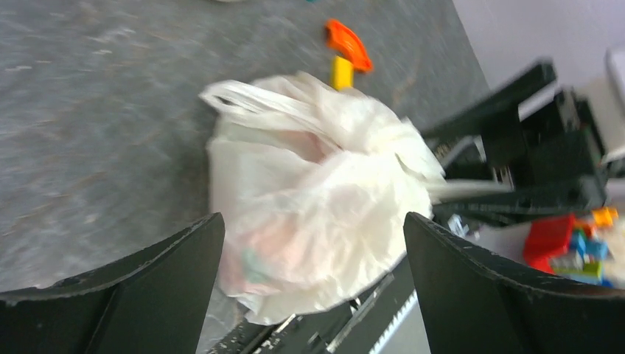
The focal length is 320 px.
> If I wanted my jaws lined up with the orange toy at (343, 40), how far would I slide sideways, in mm? Leave out the unit. Use signs: + is right.
40
> How far ahead along the tool axis is the orange toy at (343, 40) from the TCP, in mm? Leave out the unit.
346
> How much do the fingers need to go left or right to get in line with the plastic bag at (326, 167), in mm? Leave out the unit. Positive means right.
9
> How far should I advance the hand so its fingertips are level with the plastic bag, in mm? Leave out the unit.
76
